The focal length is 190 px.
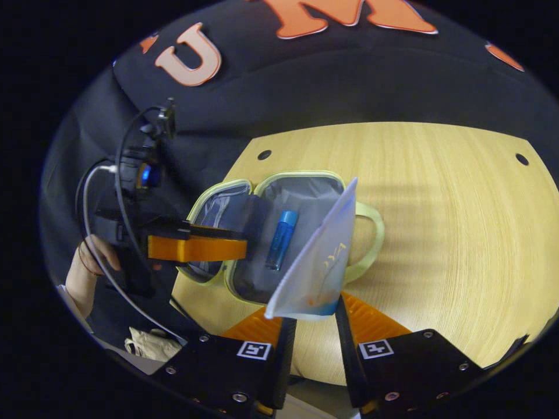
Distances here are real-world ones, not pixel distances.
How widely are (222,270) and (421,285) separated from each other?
1.241ft

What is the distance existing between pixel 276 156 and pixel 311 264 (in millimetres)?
568

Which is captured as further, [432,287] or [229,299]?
[229,299]

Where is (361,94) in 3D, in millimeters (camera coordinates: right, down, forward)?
(211, -372, 394)

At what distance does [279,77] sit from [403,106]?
370mm

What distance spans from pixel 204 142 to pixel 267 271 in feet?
2.338

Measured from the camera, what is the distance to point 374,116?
46.5 cm

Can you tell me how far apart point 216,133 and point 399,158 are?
701 mm

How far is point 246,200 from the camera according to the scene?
43.9cm

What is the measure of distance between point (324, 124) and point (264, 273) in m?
0.556

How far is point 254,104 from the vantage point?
0.526 meters

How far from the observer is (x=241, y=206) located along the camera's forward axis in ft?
1.561

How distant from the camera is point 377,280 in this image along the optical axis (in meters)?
0.271

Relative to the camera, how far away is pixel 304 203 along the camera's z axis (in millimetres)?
434

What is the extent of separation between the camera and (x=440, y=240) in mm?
244

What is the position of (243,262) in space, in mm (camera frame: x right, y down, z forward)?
(-81, 126, 384)

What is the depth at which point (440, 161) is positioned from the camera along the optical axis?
1.051ft

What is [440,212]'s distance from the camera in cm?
26.9

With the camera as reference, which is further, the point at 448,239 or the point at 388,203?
the point at 388,203

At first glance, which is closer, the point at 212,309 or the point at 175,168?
the point at 212,309

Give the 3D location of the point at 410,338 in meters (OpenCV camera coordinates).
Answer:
(0.058, 0.071, 0.051)

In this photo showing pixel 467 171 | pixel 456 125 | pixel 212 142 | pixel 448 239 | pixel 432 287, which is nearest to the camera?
pixel 432 287

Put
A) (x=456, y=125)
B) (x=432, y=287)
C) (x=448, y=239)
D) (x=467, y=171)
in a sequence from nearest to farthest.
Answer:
1. (x=432, y=287)
2. (x=448, y=239)
3. (x=467, y=171)
4. (x=456, y=125)
